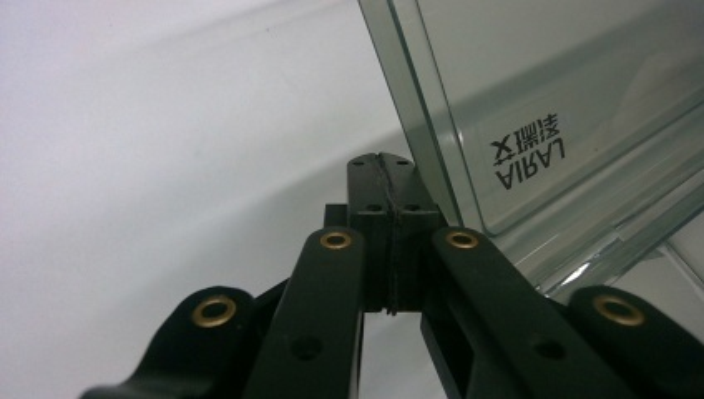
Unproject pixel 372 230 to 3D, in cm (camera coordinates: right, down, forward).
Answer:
(0.5, 0.7, 8.6)

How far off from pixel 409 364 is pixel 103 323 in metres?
0.10

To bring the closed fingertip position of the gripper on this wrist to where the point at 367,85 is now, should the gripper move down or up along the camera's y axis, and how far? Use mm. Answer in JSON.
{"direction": "up", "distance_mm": 53}

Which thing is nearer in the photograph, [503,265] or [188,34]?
[503,265]

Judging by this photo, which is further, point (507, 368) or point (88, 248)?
point (88, 248)

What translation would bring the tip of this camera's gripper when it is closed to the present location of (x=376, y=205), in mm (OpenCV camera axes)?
(-4, -1, -22)

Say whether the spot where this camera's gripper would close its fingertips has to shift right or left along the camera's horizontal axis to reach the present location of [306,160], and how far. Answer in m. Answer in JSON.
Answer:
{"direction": "left", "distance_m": 0.028}

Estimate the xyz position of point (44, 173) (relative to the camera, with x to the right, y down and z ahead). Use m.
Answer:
(-0.113, -0.010, 0.131)

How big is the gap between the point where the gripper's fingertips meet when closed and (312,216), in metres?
0.04

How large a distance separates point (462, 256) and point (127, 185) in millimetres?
123

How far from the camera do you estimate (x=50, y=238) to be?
0.403ft

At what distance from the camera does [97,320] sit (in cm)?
11.5

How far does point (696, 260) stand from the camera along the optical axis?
14.4 centimetres

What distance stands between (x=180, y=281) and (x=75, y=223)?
0.143ft

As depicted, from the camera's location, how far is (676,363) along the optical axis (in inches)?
1.98

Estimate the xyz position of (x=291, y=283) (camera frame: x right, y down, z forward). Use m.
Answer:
(-0.011, 0.015, 0.064)

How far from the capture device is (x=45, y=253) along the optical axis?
0.12 meters

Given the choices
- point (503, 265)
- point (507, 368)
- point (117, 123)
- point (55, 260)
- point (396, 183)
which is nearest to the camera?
point (507, 368)

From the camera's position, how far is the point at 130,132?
0.14 m

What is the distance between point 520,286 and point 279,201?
9.4 cm

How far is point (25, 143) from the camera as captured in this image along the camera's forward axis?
13.5cm

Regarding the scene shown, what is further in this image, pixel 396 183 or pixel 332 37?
pixel 332 37

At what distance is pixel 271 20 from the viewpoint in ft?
0.56

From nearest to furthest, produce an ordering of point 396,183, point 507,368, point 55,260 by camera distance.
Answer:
1. point 507,368
2. point 396,183
3. point 55,260

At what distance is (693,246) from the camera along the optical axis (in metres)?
0.15

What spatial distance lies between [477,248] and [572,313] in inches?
0.80
